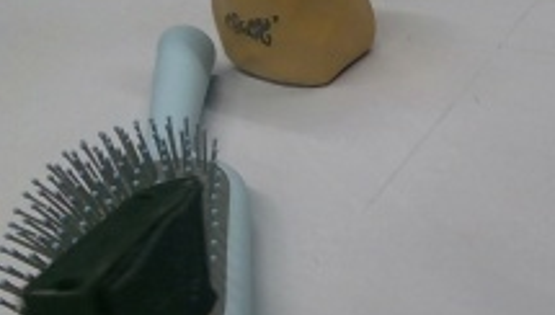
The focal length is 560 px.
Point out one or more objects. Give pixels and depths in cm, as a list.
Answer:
- brush [169,233]: 8.5 cm

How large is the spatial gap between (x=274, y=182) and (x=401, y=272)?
0.246ft

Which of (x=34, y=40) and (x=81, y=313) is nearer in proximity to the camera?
(x=81, y=313)

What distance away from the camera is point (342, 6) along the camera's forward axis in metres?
0.274

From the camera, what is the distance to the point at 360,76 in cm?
29.1

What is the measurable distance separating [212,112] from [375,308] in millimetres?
154

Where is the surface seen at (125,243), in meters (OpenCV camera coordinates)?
(-0.020, 0.012, 0.079)

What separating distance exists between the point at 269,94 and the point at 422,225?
12.8 centimetres

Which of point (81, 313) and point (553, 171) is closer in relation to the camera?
point (81, 313)

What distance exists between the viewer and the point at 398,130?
0.246m

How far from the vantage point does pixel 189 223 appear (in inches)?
3.61

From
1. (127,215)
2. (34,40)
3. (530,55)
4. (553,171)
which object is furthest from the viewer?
(34,40)

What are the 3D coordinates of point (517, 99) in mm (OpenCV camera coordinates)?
(109, -27, 244)

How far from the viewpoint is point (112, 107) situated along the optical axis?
32.4cm

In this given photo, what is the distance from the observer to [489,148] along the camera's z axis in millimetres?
222

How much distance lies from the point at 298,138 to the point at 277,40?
2.08 inches

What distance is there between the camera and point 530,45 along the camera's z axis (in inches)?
10.97

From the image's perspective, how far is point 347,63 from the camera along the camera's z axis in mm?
292
